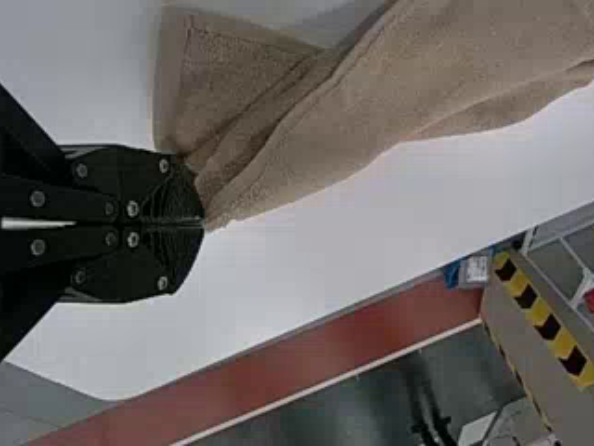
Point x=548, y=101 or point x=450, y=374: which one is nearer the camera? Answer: point x=548, y=101
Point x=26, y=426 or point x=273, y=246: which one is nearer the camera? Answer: point x=273, y=246
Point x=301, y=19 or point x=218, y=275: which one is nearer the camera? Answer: point x=301, y=19
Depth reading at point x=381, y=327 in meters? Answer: 2.564
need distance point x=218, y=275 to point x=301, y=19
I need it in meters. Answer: 0.276
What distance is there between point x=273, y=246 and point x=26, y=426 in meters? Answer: 2.466
